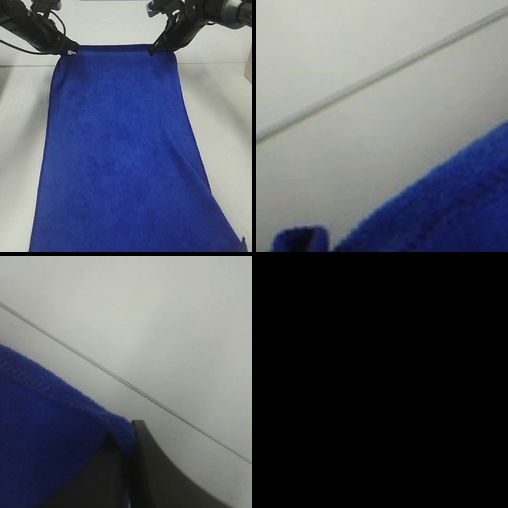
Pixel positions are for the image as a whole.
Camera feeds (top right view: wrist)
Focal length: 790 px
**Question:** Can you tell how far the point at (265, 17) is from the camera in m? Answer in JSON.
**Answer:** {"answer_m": 0.28}

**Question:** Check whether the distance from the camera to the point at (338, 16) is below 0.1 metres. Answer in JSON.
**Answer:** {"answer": false}

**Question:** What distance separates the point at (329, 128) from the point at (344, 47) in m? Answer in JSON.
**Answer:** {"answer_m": 0.03}

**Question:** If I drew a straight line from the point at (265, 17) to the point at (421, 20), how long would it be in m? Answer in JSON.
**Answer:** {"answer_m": 0.05}

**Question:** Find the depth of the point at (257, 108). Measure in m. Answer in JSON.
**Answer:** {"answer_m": 0.26}

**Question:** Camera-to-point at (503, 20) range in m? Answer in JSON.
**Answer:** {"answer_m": 0.29}

